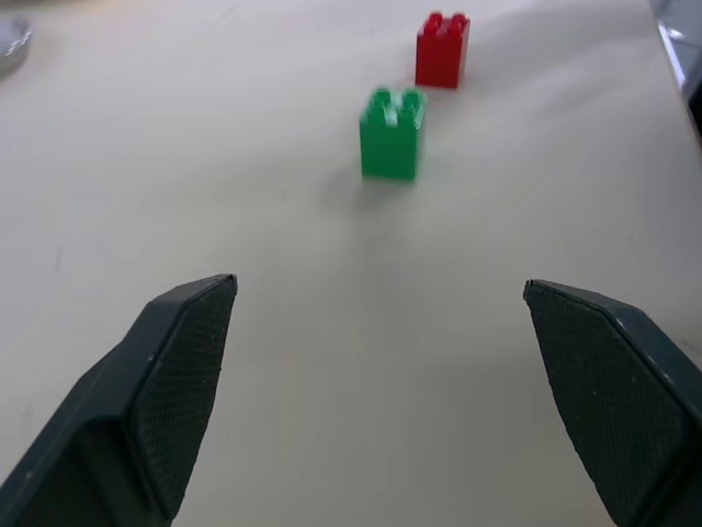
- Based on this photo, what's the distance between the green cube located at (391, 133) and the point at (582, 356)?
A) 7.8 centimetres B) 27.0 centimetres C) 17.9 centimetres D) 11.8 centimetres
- C
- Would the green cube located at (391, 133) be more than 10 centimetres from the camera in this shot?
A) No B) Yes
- B
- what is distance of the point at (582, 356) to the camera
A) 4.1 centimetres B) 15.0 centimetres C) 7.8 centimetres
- C
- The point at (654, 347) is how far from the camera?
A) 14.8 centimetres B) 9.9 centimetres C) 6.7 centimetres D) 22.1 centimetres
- C
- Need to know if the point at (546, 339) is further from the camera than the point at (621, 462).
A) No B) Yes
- B
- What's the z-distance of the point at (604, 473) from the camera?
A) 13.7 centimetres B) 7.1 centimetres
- B
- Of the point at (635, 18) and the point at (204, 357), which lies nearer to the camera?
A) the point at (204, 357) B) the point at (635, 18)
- A
